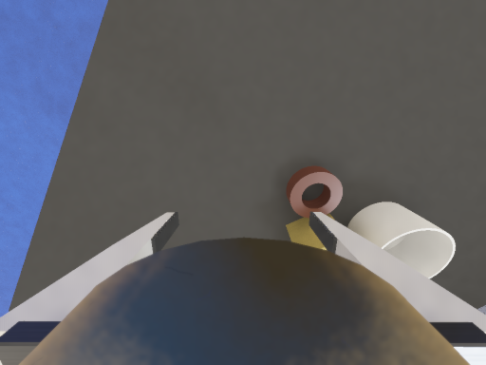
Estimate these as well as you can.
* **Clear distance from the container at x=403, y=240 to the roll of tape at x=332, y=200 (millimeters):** 45mm
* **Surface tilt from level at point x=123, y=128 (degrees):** 0 deg
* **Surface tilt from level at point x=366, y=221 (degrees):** 87 deg
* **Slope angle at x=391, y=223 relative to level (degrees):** 88 deg
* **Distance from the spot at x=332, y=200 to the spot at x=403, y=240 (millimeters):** 134mm
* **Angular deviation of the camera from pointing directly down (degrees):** 24 deg
